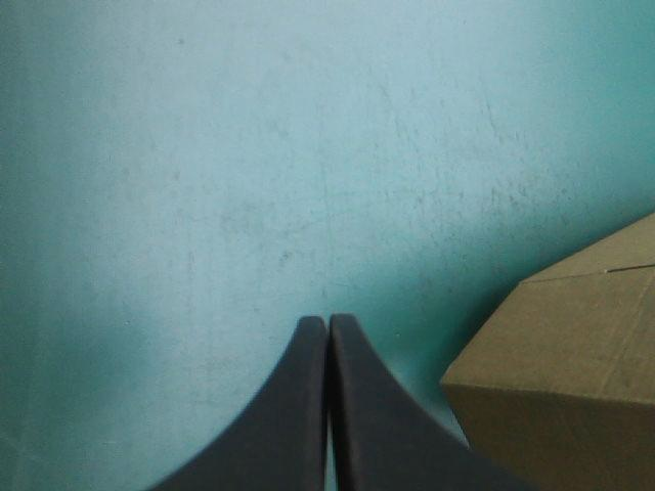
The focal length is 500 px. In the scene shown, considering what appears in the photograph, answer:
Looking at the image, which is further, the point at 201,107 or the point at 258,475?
the point at 201,107

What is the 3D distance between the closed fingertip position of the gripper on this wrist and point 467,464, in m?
0.060

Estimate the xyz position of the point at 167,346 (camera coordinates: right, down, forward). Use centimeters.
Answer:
(-8.3, 6.7, 27.2)

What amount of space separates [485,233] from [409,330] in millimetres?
105

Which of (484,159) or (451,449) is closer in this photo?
(451,449)

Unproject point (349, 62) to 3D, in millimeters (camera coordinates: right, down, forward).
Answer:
(19, -113, 364)

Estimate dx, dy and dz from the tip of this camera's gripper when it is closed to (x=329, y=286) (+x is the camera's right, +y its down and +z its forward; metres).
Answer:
(0.002, 0.011, 0.203)

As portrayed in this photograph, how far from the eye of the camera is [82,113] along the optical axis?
0.274 m

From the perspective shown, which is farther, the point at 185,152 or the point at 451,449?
the point at 185,152

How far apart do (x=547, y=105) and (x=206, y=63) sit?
0.305 meters

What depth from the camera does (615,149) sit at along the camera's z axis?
1.594 feet

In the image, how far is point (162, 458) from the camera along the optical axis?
26.1 centimetres

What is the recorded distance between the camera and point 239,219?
0.997 ft

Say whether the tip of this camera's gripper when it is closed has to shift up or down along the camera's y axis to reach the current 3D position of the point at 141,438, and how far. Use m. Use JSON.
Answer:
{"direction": "down", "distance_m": 0.079}

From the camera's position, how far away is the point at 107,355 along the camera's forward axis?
10.15 inches

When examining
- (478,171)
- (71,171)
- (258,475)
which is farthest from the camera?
(478,171)

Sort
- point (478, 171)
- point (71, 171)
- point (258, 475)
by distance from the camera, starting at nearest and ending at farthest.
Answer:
point (258, 475)
point (71, 171)
point (478, 171)

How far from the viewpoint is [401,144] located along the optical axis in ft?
1.219

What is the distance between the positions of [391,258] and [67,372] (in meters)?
0.205

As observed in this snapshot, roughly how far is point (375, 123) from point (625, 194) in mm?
276

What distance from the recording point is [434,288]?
1.185 ft

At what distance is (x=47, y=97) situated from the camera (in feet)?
0.878

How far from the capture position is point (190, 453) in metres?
0.267

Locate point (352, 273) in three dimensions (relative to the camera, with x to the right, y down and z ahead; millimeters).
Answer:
(19, 35, 332)

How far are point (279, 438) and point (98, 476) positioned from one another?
22.3cm

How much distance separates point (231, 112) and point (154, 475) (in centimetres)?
20.6

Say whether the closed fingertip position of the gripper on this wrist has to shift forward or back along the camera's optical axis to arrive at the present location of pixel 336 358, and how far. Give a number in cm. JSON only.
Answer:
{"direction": "back", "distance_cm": 2.5}
